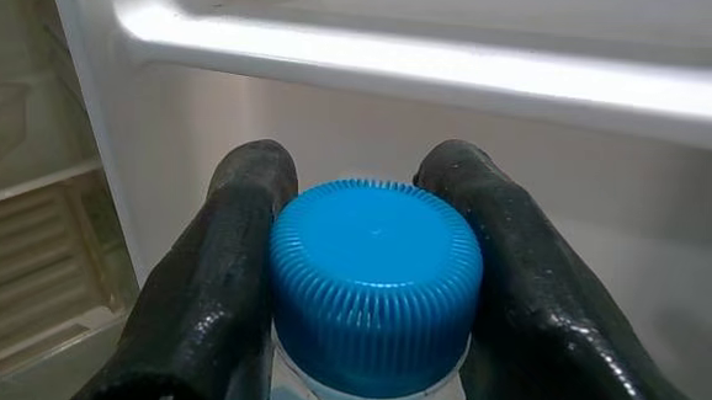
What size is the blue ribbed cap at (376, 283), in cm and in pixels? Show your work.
Physical span ≈ 2.9 cm
Edge pixels: (376, 182), (376, 396)
Span in the image = 396 − 182 = 214 px
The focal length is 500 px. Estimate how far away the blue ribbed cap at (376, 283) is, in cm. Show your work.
Distance from the camera = focal length × physical span / span in the image = 500 × 2.9 / 214 = 6.8 cm
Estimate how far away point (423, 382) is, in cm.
6.4
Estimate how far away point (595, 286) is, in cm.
5.9
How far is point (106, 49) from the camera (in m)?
0.18
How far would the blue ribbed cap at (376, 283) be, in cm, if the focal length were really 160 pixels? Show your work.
Distance from the camera = focal length × physical span / span in the image = 160 × 2.9 / 214 = 2.2 cm
